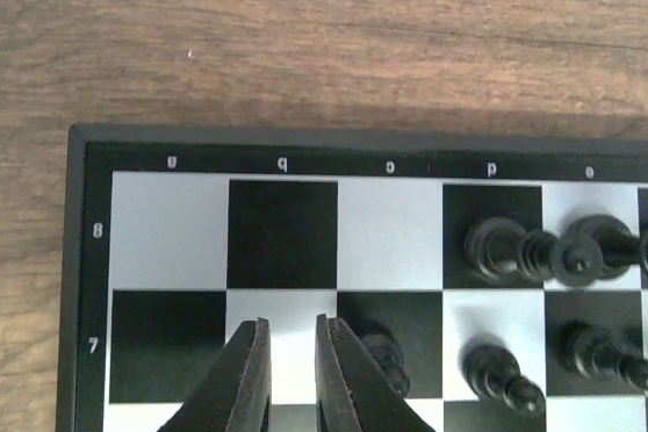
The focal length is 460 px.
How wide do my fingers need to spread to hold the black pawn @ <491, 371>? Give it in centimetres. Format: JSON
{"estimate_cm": 1.3}

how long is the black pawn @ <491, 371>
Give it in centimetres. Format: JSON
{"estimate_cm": 2.3}

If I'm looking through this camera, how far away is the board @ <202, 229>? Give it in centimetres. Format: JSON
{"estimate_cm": 13.0}

